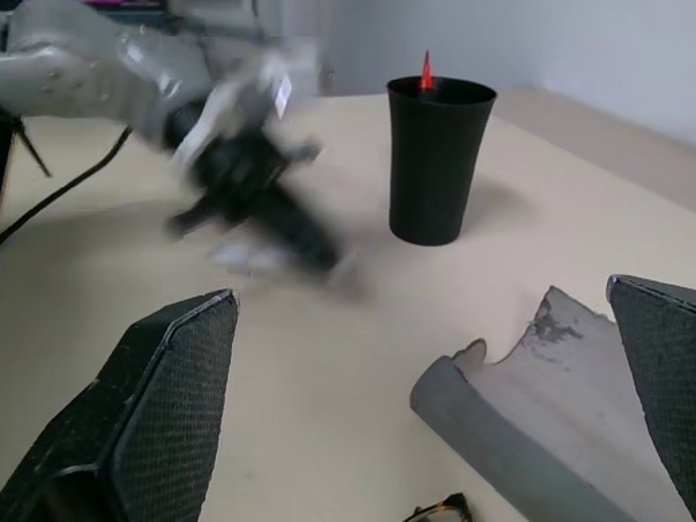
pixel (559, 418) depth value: 27.2 centimeters
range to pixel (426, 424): 26.6 centimeters
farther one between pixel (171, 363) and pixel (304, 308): pixel (304, 308)
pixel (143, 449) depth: 6.3 centimeters
